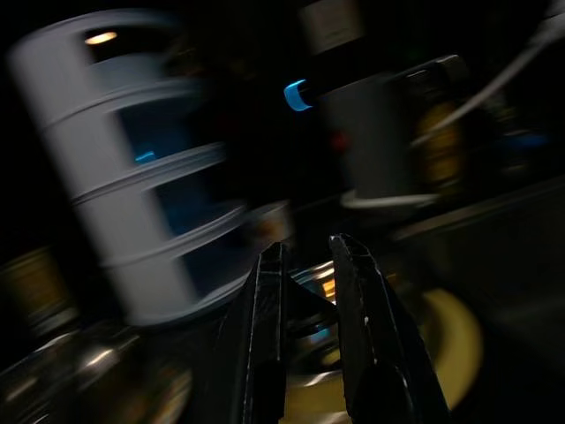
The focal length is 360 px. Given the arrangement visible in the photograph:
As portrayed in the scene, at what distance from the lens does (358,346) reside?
7.1 centimetres

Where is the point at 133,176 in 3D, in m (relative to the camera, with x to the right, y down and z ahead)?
(-0.204, -0.043, 0.478)

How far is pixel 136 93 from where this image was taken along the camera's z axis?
0.477m

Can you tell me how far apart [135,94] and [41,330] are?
0.481 m

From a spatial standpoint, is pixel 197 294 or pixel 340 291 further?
pixel 197 294

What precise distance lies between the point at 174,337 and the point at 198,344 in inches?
2.28

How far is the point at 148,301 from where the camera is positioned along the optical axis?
0.518m

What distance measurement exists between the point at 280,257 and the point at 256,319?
24 mm

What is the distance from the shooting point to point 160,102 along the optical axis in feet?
1.667

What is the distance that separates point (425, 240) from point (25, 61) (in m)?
0.628

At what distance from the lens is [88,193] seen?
1.622 feet

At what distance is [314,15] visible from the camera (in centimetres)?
65.4

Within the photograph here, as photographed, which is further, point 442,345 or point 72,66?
point 72,66

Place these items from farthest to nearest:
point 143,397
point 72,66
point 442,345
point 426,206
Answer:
point 426,206
point 72,66
point 143,397
point 442,345

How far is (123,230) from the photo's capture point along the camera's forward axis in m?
0.495

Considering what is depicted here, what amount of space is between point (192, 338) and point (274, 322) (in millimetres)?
425

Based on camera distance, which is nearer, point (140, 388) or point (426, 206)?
point (140, 388)

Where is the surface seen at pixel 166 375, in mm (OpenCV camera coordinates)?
(-122, 169, 360)

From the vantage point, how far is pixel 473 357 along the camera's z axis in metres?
0.245

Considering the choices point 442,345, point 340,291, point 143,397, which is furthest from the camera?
point 143,397

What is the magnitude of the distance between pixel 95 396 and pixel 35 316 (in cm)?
46.0

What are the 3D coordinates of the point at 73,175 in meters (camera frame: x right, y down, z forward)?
(-0.297, -0.046, 0.498)

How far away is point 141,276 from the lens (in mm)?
508
